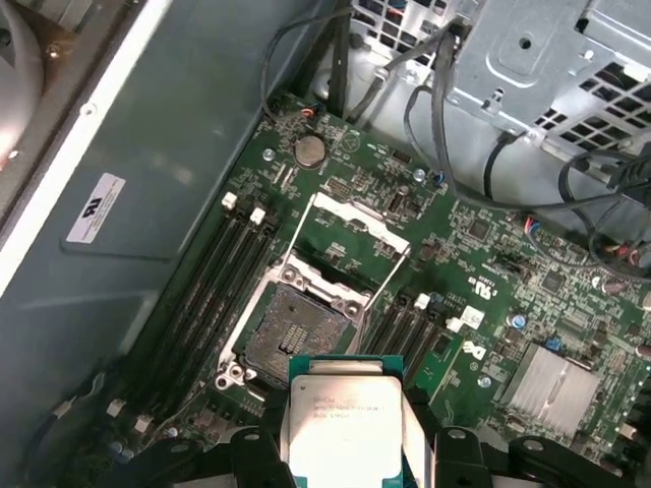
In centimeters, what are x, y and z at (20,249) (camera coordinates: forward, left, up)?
(11.9, 9.0, 0.0)

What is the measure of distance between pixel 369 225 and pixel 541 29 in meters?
0.14

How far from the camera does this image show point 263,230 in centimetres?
25.7

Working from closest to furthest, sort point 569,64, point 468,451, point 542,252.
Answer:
1. point 468,451
2. point 569,64
3. point 542,252

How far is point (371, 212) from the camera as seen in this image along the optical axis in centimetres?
26.6

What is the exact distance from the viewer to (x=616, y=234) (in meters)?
0.27

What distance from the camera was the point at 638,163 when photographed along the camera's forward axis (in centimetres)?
20.7

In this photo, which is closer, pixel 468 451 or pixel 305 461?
pixel 468 451

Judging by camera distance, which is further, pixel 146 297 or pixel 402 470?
pixel 146 297

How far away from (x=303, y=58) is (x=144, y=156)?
16.1cm

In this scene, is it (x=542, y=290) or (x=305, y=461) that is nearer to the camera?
(x=305, y=461)

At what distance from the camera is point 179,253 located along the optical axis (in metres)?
0.26

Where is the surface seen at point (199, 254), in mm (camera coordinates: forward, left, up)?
(265, 81, -4)

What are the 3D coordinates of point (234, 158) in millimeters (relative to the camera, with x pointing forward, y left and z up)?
(267, 59, 60)

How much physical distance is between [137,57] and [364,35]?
201mm

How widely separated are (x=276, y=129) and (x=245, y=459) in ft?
0.72

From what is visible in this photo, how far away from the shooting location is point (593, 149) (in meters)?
0.27

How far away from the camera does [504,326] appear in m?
0.26

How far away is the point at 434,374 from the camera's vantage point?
10.32 inches

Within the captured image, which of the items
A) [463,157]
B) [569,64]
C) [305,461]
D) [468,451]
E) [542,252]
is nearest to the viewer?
[468,451]

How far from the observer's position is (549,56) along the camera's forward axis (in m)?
0.19

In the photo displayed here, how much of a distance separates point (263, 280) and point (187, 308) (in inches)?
2.11

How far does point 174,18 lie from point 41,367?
161mm
